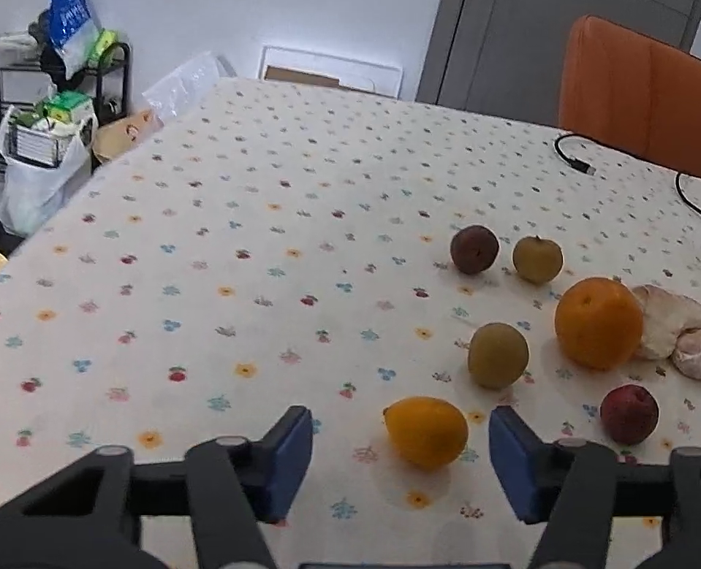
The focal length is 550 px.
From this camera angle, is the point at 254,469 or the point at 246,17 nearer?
the point at 254,469

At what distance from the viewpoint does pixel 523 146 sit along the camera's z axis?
19.95 inches

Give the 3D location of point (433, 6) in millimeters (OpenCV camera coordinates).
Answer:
(247, -892, 1569)

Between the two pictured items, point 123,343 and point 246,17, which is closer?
point 123,343

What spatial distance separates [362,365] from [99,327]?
0.109 metres

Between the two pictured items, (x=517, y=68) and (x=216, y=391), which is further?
(x=517, y=68)

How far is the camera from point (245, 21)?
5.304ft

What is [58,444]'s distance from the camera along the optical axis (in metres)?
0.157

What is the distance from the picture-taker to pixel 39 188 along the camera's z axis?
142.5cm

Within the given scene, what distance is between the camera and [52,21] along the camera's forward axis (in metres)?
1.387

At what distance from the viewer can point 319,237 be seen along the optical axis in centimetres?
29.4

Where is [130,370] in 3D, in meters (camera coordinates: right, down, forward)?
(-0.083, 0.032, 0.191)

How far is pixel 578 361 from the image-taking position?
9.12 inches

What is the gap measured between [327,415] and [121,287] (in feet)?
0.365

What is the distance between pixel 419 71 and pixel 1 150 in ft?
4.510

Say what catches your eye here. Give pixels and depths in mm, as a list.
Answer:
- desk (235, 240): 277 mm
- small orange (426, 432): 170 mm

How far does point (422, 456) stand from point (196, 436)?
7.5 cm

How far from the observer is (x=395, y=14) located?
159.2 centimetres
